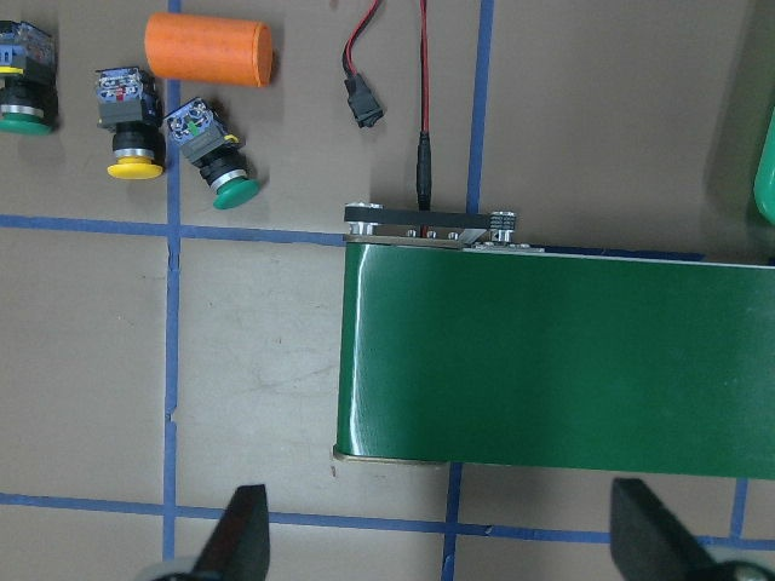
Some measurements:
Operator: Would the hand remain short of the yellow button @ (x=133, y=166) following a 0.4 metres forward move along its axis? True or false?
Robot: False
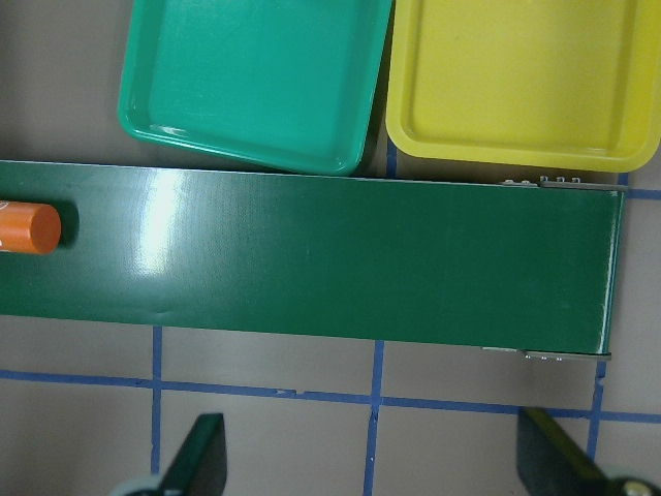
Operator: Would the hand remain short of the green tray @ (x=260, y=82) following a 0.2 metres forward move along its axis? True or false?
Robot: True
